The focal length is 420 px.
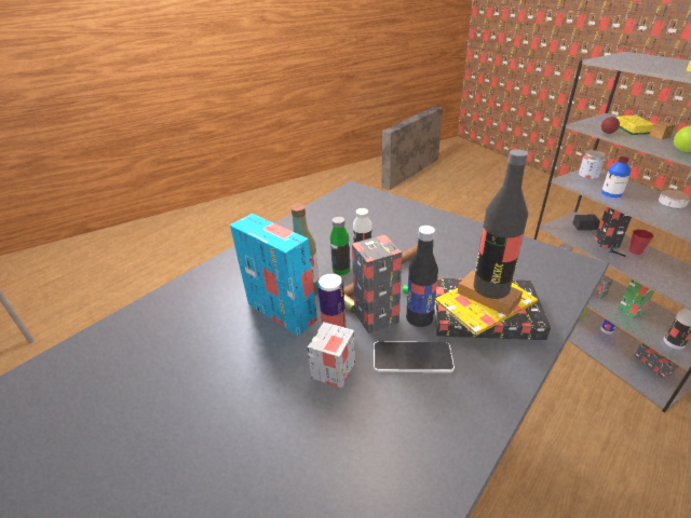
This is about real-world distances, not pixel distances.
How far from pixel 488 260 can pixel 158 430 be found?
2.254ft

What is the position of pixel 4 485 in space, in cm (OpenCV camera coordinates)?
(-54.5, 36.2, 67.7)

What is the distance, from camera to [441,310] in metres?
0.912

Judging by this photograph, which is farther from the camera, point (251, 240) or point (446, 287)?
point (446, 287)

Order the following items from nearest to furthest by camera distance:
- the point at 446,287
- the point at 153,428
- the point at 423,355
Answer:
the point at 153,428 < the point at 423,355 < the point at 446,287

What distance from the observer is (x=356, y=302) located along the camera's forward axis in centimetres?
93.1

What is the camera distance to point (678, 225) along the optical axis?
140.8 centimetres

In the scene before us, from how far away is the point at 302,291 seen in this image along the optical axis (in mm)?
873

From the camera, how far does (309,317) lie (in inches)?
36.39

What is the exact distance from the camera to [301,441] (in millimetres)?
716

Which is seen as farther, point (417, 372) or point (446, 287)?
point (446, 287)

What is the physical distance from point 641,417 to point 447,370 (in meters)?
1.258

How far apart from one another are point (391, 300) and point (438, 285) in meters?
0.155

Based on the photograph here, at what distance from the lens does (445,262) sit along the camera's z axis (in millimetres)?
1111

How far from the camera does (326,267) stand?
1118 mm

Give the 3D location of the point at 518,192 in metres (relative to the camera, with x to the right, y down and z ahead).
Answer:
(0.311, -0.119, 0.759)

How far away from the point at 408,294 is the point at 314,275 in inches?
9.05

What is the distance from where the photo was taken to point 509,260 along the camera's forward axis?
82.0 cm

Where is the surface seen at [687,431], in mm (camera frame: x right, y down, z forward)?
(1241, 626, 1536)

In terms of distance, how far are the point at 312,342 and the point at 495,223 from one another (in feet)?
1.324

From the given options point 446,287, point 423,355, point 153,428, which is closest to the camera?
point 153,428

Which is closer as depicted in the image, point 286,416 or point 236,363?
point 286,416

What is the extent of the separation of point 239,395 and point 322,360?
6.86 inches
